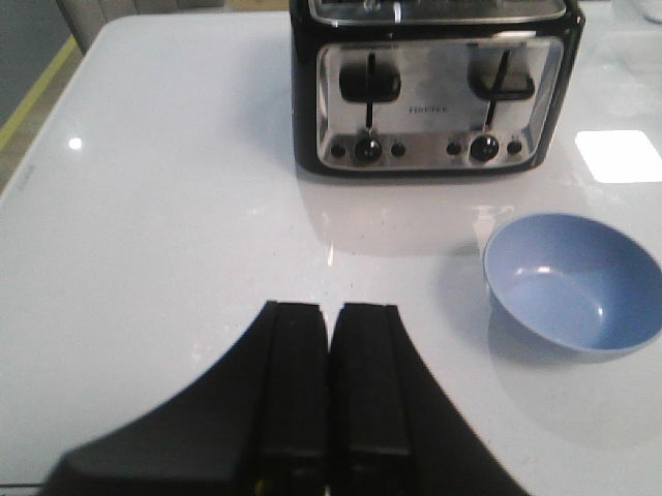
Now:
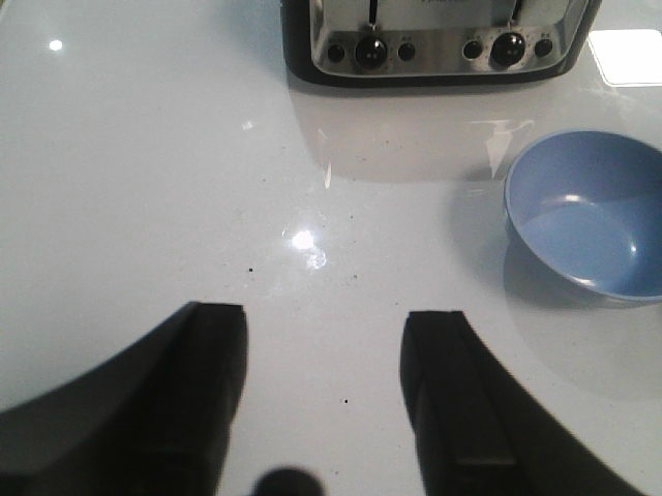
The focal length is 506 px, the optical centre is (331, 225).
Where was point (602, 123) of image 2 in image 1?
[570, 209]
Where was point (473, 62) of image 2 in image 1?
[455, 158]
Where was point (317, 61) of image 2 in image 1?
[322, 157]
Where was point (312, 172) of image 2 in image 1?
[317, 247]
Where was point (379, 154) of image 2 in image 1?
[376, 233]
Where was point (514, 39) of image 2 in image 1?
[489, 140]
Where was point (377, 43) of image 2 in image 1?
[372, 144]
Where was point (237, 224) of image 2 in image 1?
[250, 292]
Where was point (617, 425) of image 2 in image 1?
[595, 472]
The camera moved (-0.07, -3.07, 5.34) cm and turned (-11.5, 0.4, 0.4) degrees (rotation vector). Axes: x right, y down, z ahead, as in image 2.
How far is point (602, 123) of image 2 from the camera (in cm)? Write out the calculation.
In image 1: (570, 209)
Lens distortion: small
With the camera's turn undone = (570, 209) rotated by (11.5, -0.4, -0.4) degrees = (572, 104)
Shift in x = 572 − 602 = -30 px
Pixels from centre = 572 − 331 = 241 px
Depth = (focal length × move right − pixels from centre × move ahead) ÷ shift = (506 × (-0.07) − 241 × 5.34) ÷ (-30) = (-35.42 − 1286.94) ÷ (-30) = -1322.36 ÷ (-30) = 44.1 cm
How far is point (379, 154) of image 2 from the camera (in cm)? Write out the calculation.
In image 1: (376, 233)
Lens distortion: small
With the camera's turn undone = (376, 233) rotated by (11.5, -0.4, -0.4) degrees = (373, 130)
Shift in y = 130 − 154 = -24 px
Pixels from centre = 130 − 225 = -95 px
Depth = (focal length × move down − pixels from centre × move ahead) ÷ shift = (506 × (-3.07) − (-95) × 5.34) ÷ (-24) = (-1553.42 − (-507.3)) ÷ (-24) = -1046.12 ÷ (-24) = 43.6 cm
